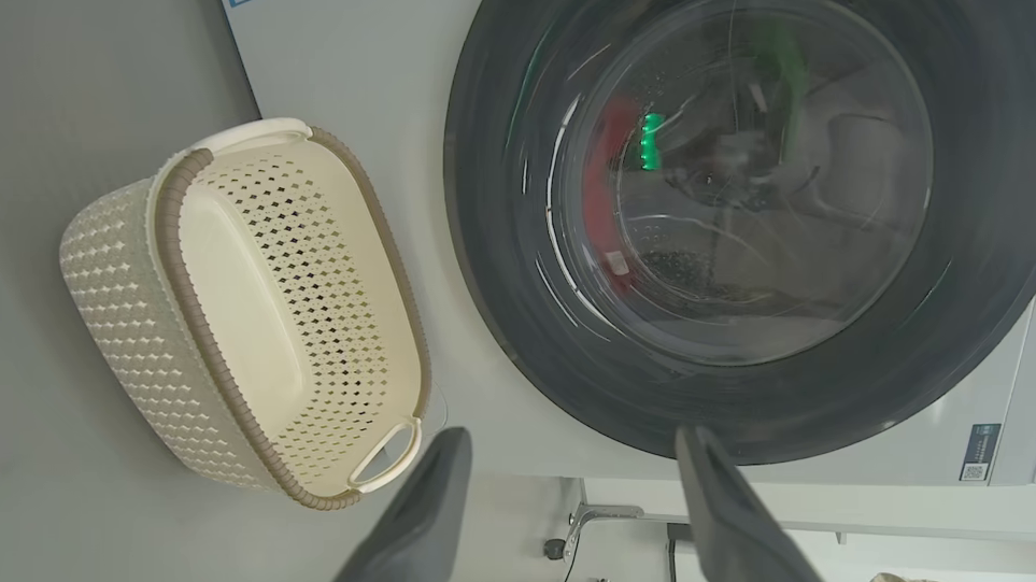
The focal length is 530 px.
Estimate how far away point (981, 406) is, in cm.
39.6
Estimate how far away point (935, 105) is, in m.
0.310
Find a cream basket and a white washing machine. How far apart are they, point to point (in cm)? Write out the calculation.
Cream basket: at (231, 266), depth ~ 41.8 cm
White washing machine: at (800, 207), depth ~ 38.5 cm
Offset across the image ~ 44.3 cm
Depth offset = 41.8 - 38.5 = 3.3 cm
Total distance = sqrt(offset across the image**2 + depth offset**2) = sqrt(44.3**2 + 3.3**2) = 44.4 cm
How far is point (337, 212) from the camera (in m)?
0.403
